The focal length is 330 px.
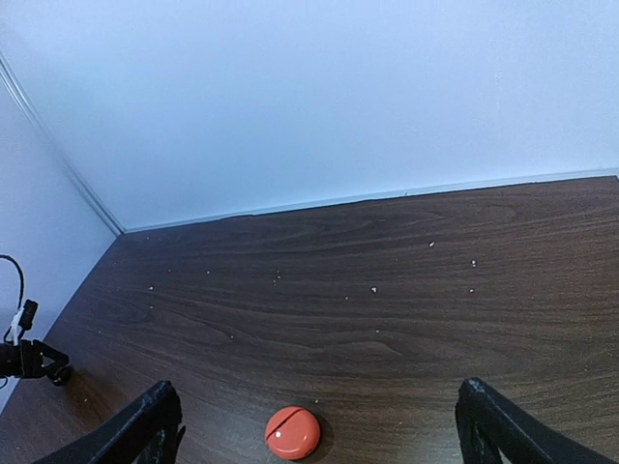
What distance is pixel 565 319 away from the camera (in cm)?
22.9

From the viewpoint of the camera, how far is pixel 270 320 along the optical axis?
0.381 meters

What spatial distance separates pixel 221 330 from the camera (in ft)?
1.305

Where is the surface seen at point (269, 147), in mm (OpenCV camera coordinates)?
(-71, -130, 503)

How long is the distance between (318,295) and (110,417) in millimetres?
345

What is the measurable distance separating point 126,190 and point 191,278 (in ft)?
1.234

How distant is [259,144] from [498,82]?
14.19 inches

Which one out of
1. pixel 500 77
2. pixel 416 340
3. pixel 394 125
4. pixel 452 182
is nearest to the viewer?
pixel 416 340

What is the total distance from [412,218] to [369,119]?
145 mm

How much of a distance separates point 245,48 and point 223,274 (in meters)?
0.332

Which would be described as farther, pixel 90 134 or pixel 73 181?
pixel 73 181

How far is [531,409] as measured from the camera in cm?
19.2

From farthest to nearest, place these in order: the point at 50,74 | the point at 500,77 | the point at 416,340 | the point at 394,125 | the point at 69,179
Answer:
the point at 69,179 > the point at 50,74 > the point at 394,125 > the point at 500,77 > the point at 416,340

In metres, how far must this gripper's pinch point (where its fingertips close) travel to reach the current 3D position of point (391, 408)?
0.195

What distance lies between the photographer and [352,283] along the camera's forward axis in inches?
14.69

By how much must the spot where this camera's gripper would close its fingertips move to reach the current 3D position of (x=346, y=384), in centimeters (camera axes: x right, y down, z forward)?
(2.9, 8.9, 19.0)

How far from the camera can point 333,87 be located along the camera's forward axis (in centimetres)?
40.5

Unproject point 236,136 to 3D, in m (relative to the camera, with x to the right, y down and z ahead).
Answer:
(-0.126, -0.151, 0.508)

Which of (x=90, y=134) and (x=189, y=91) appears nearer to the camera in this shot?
(x=189, y=91)

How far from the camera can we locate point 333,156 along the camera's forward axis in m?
0.480

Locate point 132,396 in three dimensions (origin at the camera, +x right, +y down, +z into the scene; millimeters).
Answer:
(-250, 229, 362)

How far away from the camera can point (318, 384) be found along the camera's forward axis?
0.960ft

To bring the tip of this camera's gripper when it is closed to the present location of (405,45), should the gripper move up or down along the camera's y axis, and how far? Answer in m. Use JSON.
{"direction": "up", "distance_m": 0.273}

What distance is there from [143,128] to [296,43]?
1.172 ft

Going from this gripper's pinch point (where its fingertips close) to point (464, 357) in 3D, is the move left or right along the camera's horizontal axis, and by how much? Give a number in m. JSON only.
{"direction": "right", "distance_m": 0.131}

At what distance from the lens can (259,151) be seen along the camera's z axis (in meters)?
0.515

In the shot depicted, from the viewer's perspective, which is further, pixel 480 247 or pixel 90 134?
pixel 90 134
